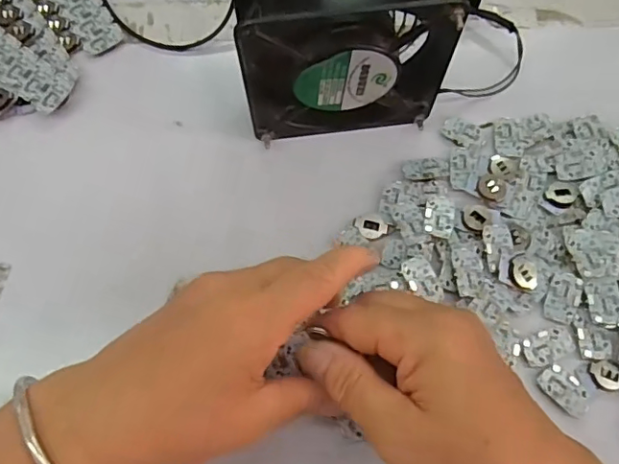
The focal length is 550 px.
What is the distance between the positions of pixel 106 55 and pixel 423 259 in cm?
27.0

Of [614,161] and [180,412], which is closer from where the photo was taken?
[180,412]

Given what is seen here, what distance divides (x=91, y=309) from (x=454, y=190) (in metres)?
0.249

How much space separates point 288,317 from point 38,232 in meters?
0.218

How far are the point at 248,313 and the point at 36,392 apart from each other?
0.091 metres

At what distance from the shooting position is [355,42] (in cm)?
29.4

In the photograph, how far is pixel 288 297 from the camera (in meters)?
0.229

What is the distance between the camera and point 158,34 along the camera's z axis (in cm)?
40.6

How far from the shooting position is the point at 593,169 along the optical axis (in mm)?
353

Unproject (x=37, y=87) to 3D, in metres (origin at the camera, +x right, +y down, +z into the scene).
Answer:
(-0.189, -0.101, 0.377)

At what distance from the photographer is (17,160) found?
372 mm

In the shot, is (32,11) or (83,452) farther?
(32,11)

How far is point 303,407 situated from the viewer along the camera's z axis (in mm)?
251

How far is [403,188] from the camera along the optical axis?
1.172 feet

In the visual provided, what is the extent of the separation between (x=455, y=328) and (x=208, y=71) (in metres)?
0.263

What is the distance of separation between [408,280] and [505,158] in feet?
0.365

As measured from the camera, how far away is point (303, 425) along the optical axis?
12.37 inches

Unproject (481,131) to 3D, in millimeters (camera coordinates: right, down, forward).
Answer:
(116, -68, 371)

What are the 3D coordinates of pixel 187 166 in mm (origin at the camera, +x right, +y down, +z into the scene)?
(-85, -46, 382)

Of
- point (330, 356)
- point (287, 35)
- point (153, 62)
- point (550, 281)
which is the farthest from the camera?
point (153, 62)

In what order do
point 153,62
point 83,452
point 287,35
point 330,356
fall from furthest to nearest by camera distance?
point 153,62 → point 287,35 → point 330,356 → point 83,452

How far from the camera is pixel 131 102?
0.384 m

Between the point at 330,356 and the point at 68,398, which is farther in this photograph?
the point at 330,356
